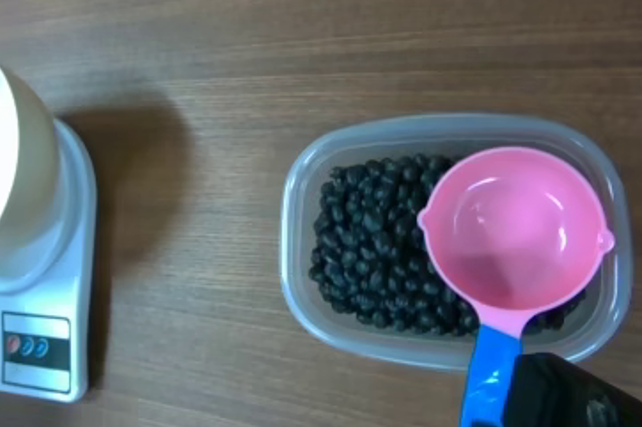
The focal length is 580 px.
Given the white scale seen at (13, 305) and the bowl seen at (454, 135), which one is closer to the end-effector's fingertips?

The bowl.

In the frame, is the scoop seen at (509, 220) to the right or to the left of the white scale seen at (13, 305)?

Right.

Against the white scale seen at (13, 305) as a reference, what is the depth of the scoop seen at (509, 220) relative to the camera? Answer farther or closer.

Closer.

